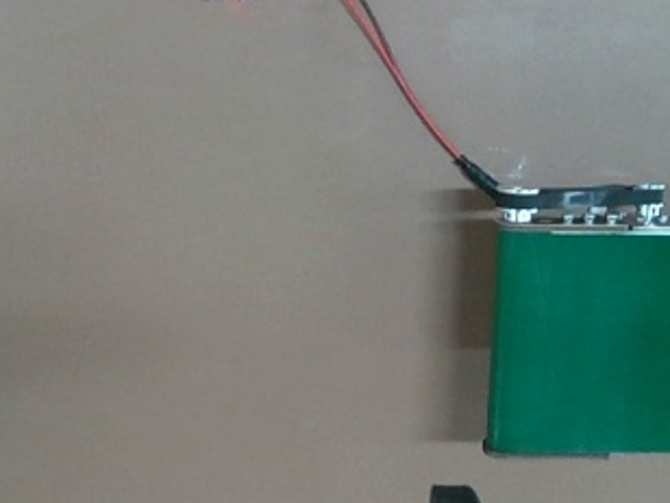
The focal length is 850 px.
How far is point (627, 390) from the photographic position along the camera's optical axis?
0.584 m

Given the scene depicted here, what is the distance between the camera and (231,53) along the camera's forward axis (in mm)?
573

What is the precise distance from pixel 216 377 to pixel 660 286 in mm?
308

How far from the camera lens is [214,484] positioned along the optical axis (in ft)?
2.087

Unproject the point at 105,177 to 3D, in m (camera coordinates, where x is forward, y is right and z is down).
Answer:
(0.579, -0.162, -0.052)

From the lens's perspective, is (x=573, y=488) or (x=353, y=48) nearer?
(x=353, y=48)

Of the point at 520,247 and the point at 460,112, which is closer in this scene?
the point at 520,247

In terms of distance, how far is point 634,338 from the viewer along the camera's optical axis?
0.578 meters

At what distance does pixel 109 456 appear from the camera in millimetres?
621

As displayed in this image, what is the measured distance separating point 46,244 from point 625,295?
393 mm

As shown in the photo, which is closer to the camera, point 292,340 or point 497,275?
point 497,275

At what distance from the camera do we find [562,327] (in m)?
0.572

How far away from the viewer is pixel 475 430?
2.146 feet

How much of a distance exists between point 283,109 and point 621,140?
0.242m

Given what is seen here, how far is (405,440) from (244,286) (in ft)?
0.554

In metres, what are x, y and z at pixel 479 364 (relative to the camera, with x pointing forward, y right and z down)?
(0.644, 0.104, 0.082)

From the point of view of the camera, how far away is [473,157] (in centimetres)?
61.1

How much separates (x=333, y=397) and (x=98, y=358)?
0.175 m

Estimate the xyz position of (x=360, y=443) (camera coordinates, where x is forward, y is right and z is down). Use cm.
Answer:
(64.4, 1.7, 14.1)

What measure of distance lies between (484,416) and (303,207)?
20.9 cm

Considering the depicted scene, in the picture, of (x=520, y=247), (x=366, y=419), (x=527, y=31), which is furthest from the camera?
(x=366, y=419)

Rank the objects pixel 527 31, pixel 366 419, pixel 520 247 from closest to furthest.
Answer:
pixel 520 247 < pixel 527 31 < pixel 366 419

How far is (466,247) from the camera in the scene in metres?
0.624
